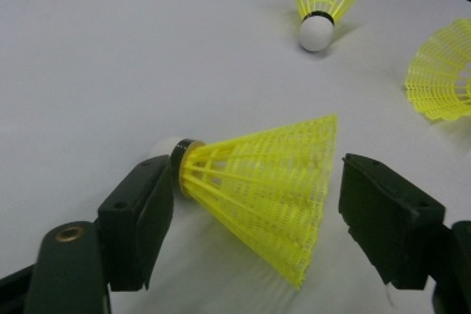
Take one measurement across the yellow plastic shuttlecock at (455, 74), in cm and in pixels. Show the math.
Actual size ~ 6.3 cm
Opposite edges: (455, 21), (455, 118)
Size in pixels = 118 - 21 = 97 px
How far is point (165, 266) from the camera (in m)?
0.11
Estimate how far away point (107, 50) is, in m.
0.20
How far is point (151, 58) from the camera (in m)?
0.20
